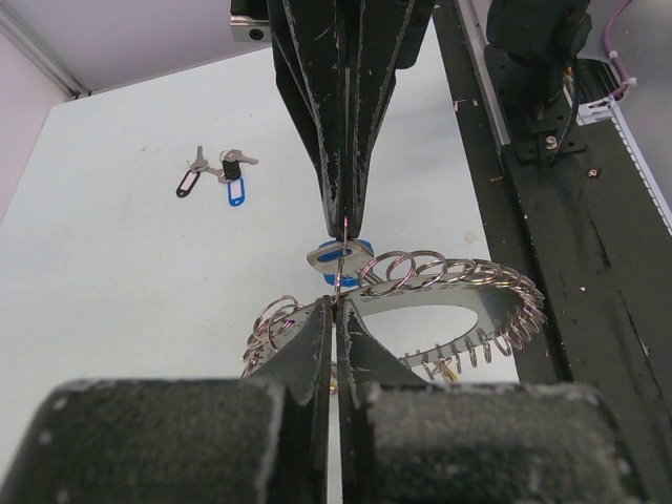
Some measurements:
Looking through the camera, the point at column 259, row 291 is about 18 inches away.
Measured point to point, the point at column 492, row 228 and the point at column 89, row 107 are 28 inches apart.
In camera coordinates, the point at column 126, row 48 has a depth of 30 inches.
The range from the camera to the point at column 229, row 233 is 20 inches.
